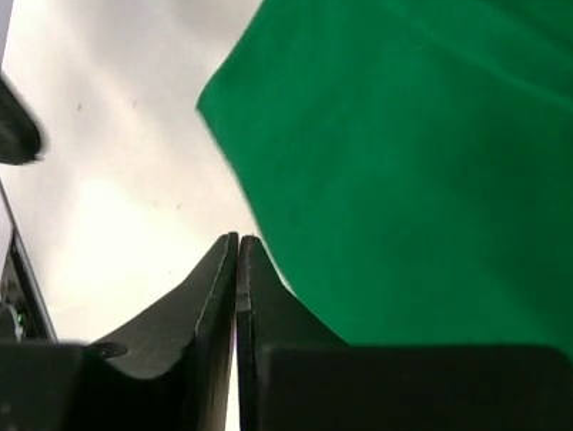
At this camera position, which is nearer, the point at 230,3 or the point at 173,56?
the point at 230,3

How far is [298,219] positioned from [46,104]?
404 millimetres

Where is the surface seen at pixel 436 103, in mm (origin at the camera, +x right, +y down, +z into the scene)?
(52, -39, 194)

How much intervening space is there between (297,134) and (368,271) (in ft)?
0.223

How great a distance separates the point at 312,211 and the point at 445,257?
0.061 metres

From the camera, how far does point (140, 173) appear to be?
0.394 metres

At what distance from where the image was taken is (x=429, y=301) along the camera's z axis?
0.669 feet

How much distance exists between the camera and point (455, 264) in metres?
0.198

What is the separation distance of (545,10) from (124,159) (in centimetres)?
32.1

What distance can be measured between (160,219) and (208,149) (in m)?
0.075

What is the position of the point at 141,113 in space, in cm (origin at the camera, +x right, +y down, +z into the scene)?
(-10.3, -7.3, 39.0)

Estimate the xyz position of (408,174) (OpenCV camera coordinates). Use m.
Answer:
(0.045, -0.015, 0.208)

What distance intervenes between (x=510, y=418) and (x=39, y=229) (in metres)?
0.601

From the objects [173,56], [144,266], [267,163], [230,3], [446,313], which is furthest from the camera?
[144,266]

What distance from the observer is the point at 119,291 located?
16.78 inches

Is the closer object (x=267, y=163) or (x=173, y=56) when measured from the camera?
(x=267, y=163)

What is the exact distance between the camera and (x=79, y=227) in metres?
0.484

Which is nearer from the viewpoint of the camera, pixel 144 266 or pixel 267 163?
pixel 267 163

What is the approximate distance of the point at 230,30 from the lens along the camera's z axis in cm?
30.7

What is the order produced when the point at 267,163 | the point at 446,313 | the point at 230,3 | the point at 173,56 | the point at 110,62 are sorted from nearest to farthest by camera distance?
the point at 446,313 → the point at 267,163 → the point at 230,3 → the point at 173,56 → the point at 110,62

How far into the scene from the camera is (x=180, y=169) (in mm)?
351

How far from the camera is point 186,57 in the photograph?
34.2cm

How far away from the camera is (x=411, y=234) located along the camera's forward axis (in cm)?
20.9
